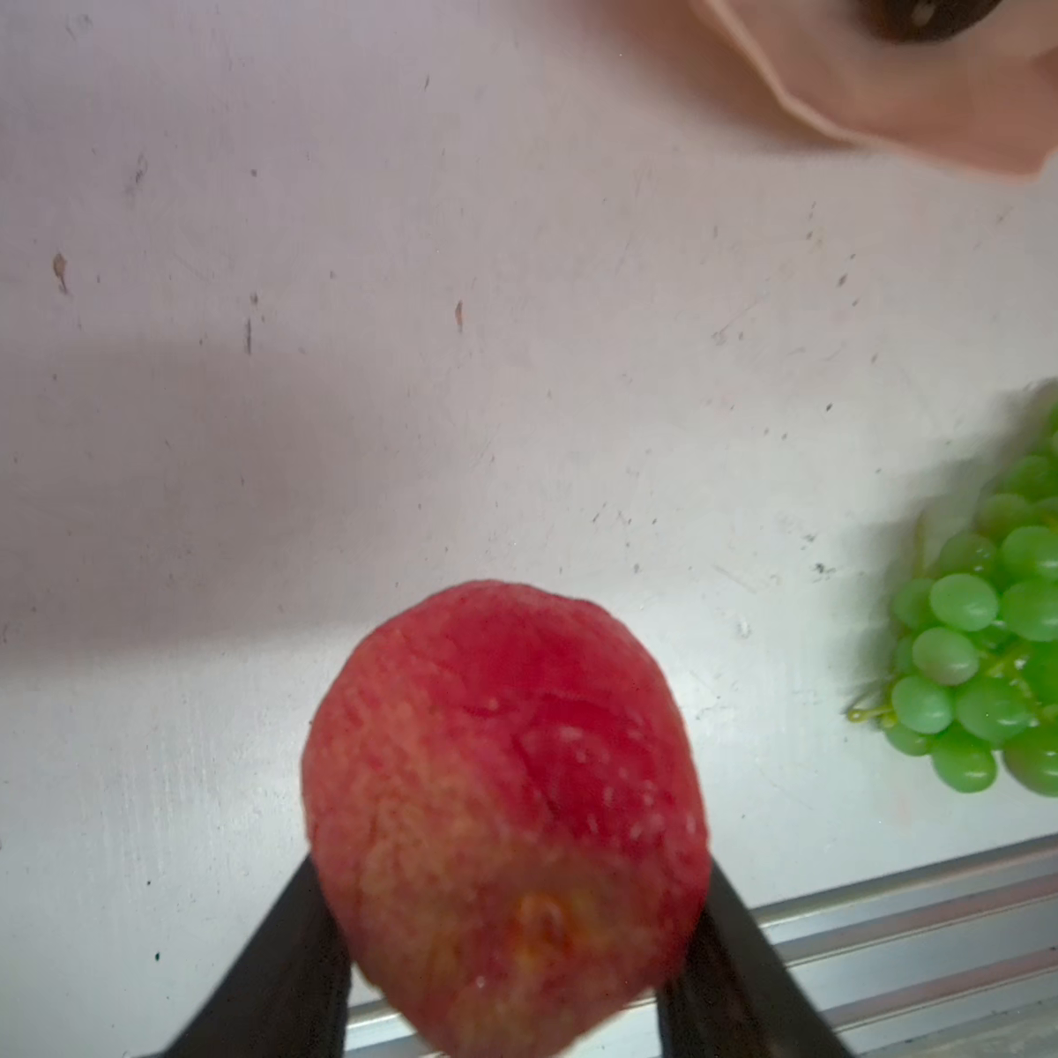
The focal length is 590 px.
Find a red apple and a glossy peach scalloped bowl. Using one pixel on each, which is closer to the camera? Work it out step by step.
Red apple: at (497, 765), depth ≈ 6.9 cm
Glossy peach scalloped bowl: at (1055, 71), depth ≈ 19.8 cm
Comparison: 6.9 < 19.8
Closer: red apple
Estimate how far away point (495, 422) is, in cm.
20.3
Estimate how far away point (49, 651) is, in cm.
18.3
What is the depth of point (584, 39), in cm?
20.4
